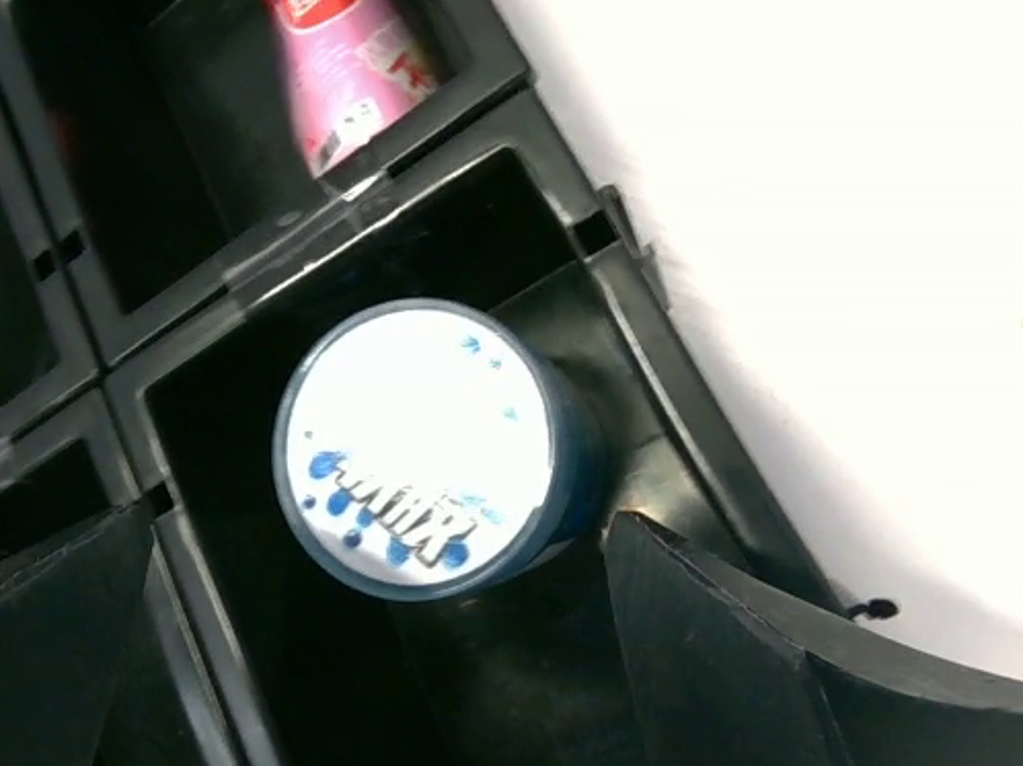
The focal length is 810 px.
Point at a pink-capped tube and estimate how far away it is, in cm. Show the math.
Pixel: (329, 21)
Edge pixels: (280, 55), (399, 16)
Size in the image = sqrt((399 - 280)**2 + (55 - 16)**2) = 125 px
Physical size ~ 3.5 cm
Depth = focal length * physical size / size in the image = 810 * 3.5 / 125 = 22.7 cm
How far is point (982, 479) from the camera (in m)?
0.19
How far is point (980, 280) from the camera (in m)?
0.19
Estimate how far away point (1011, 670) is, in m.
0.18
